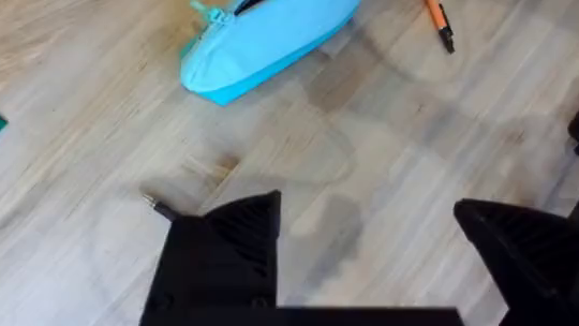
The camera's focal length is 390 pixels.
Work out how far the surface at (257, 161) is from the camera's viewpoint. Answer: The surface at (257, 161) sits 17.0 in from the camera.
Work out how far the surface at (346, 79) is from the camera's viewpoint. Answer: The surface at (346, 79) sits 18.4 in from the camera.
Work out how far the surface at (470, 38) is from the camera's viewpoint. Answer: The surface at (470, 38) sits 20.1 in from the camera.
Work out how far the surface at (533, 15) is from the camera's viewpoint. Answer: The surface at (533, 15) sits 21.1 in from the camera.
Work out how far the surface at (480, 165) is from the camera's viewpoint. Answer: The surface at (480, 165) sits 19.3 in from the camera.
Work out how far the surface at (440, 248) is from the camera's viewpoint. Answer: The surface at (440, 248) sits 18.3 in from the camera.
